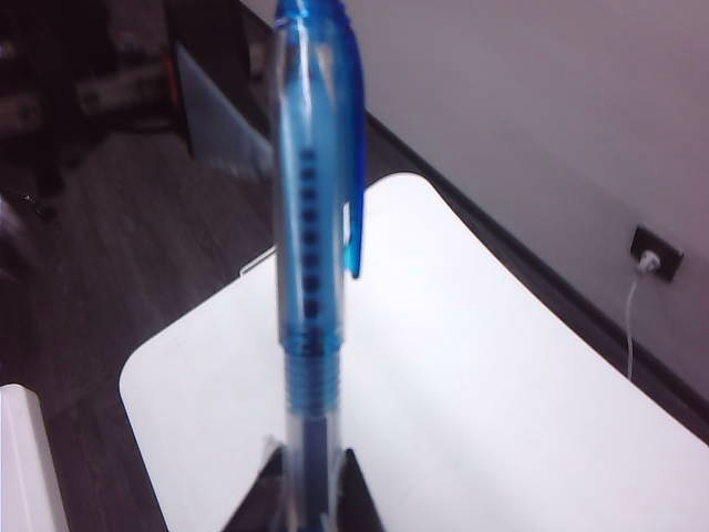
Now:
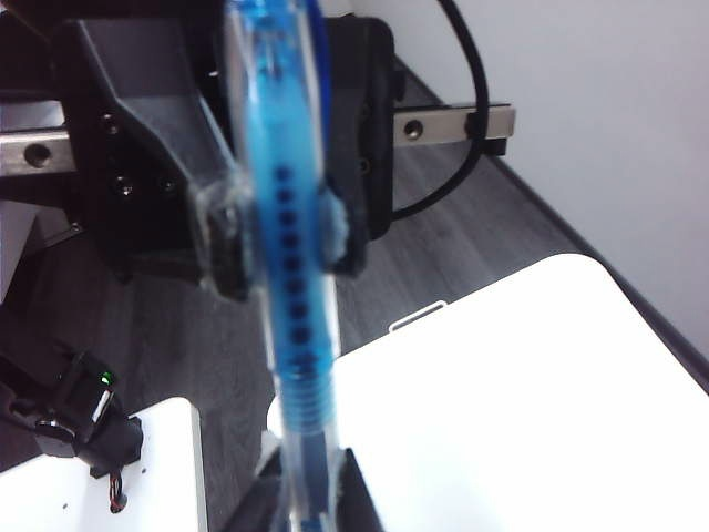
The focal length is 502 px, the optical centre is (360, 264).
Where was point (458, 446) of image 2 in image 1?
hidden
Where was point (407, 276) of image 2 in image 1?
[271, 226]
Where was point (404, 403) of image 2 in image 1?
[261, 343]
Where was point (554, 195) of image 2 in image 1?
[399, 127]
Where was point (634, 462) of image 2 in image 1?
[467, 351]
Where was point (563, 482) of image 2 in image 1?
[410, 381]
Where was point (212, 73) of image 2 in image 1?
moved
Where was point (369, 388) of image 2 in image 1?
[224, 336]
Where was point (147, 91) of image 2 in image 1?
moved
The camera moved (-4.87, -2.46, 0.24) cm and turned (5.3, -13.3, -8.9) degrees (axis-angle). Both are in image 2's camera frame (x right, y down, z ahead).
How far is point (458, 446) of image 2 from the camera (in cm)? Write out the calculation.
Same point in image 1: hidden, so can't triangulate
Estimated depth ≈ 54.5 cm
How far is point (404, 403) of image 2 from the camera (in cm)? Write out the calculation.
Same point in image 1: (261, 343)
Lens distortion: small
Corrected for the turn = (261, 343) rotated by (-5.3, 13.3, 8.9) degrees = (363, 382)
Shift in x = 363 − 404 = -41 px
Pixels from centre = 363 − 360 = 3 px
Depth = (focal length × move right − pixels from centre × move ahead) ÷ shift = (502 × (-4.87) − 3 × 0.24) ÷ (-41) = (-2444.74 − 0.72) ÷ (-41) = -2445.46 ÷ (-41) = 59.6 cm
